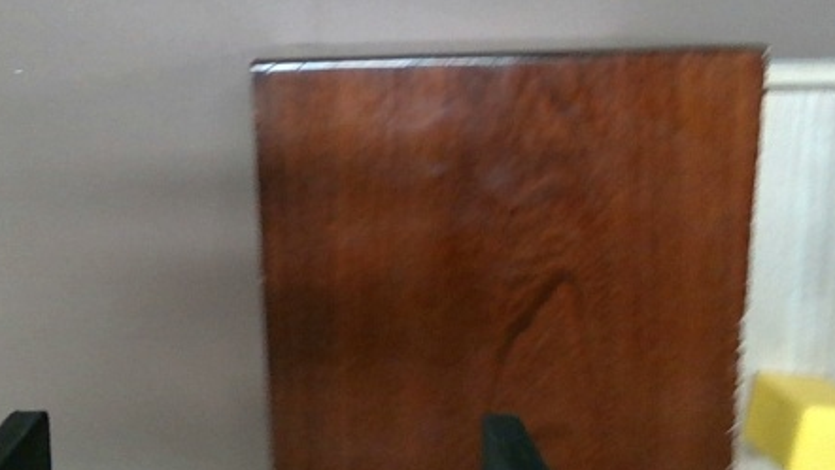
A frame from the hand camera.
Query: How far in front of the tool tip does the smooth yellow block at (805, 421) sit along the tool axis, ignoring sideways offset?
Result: 0.270 metres
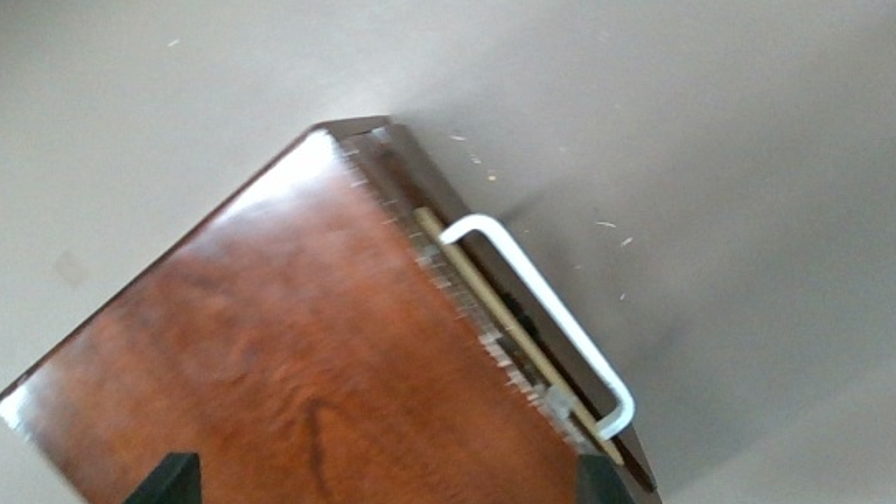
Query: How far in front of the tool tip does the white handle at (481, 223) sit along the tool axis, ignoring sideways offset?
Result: 0.220 metres
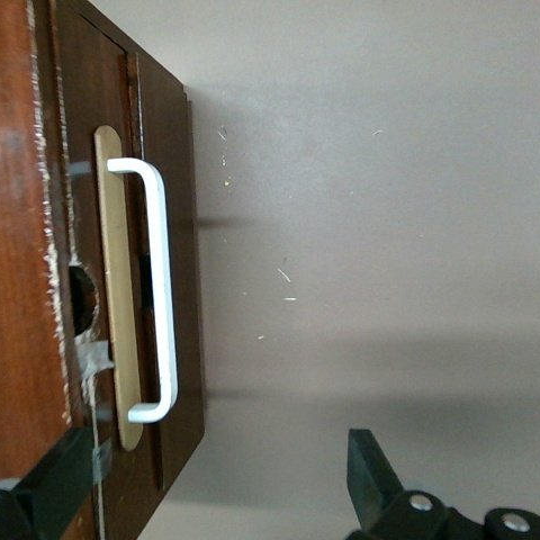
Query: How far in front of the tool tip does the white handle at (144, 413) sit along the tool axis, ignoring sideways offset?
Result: 0.100 metres
